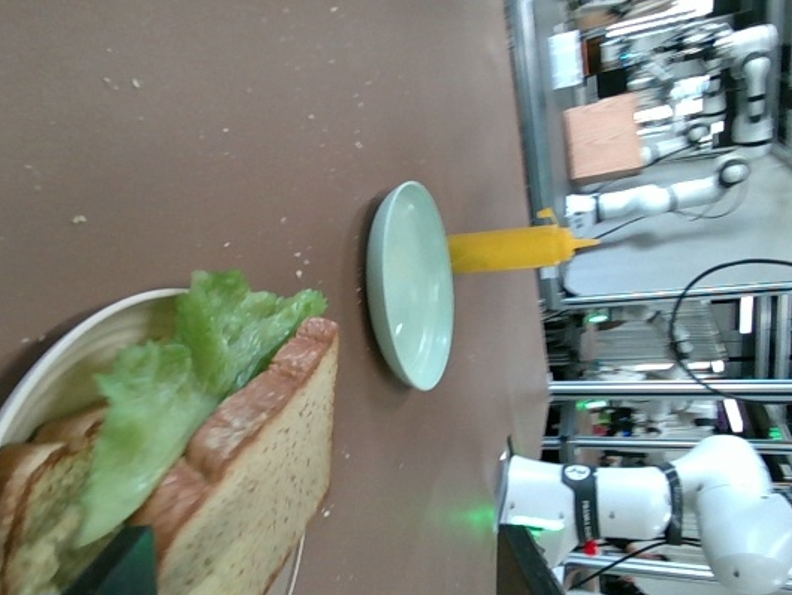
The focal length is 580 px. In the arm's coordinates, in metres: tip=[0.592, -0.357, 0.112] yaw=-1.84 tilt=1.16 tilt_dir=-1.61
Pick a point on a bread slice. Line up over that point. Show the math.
Bread slice: pixel (229, 513)
Going straight down, the gripper lands at: (189, 522)
Error right in the picture: about 0.025 m
Error up in the picture: about -0.003 m
Picture right, in the arm's axes = (cos(yaw), sin(yaw)) = (cos(-1.84), sin(-1.84)) = (-0.266, -0.964)
Picture up, in the arm's axes = (-sin(yaw), cos(yaw)) = (0.964, -0.266)
Move = error right * picture right + error up * picture up = 0.025 * (-0.266, -0.964) + (-0.003) * (0.964, -0.266) = (-0.010, -0.023) m
Goal = tip + move = (0.592, -0.357) + (-0.010, -0.023) = (0.582, -0.380) m
Length of the move = sqrt((-0.010)^2 + (-0.023)^2) = 0.025 m
Lined up before moving (within 0.02 m)? 0.025 >= 0.02, so no
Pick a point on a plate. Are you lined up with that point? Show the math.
Plate: pixel (408, 254)
Going straight down, the gripper lands at: (189, 522)
Error right in the picture: about 0.394 m
Error up in the picture: about 0.174 m
Picture right, in the arm's axes = (cos(yaw), sin(yaw)) = (cos(-1.84), sin(-1.84)) = (-0.266, -0.964)
Picture up, in the arm's axes = (-sin(yaw), cos(yaw)) = (0.964, -0.266)
Move = error right * picture right + error up * picture up = 0.394 * (-0.266, -0.964) + 0.174 * (0.964, -0.266) = (0.063, -0.426) m
Goal = tip + move = (0.592, -0.357) + (0.063, -0.426) = (0.655, -0.783) m
Length of the move = sqrt(0.063^2 + (-0.426)^2) = 0.431 m
Lined up (within 0.02 m)? 0.431 >= 0.02, so no
